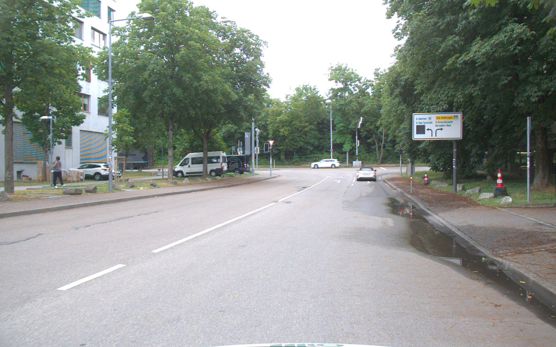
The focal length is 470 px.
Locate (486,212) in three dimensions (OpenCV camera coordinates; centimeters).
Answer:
(663, 129, 1516)

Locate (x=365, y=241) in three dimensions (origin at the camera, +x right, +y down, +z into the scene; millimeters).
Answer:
(1778, 1452, 9982)

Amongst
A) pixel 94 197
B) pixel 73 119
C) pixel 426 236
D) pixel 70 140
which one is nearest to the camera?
pixel 94 197

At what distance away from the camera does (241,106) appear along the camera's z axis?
39642 mm

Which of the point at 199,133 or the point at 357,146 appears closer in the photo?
the point at 199,133

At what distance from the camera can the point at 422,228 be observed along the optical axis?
117ft

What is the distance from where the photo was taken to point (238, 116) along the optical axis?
139ft

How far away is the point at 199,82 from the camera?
32646 millimetres

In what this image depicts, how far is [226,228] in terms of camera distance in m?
11.7

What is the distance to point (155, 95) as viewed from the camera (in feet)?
106

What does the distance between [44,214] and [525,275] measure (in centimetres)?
1294

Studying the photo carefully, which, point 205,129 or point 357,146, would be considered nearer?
point 205,129

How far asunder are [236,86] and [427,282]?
3671 cm

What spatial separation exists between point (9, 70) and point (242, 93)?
974 inches

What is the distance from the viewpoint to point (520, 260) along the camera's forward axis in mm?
7822

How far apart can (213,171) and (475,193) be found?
2932cm

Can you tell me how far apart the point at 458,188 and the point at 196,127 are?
2543 centimetres

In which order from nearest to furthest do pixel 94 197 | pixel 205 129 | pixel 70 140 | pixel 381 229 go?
pixel 381 229, pixel 94 197, pixel 205 129, pixel 70 140

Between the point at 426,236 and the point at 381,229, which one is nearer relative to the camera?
the point at 381,229

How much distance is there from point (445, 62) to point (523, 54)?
306 centimetres

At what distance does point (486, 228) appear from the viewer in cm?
1186

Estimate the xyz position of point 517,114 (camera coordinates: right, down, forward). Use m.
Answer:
(11.35, -2.60, 22.55)

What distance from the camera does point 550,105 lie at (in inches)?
723
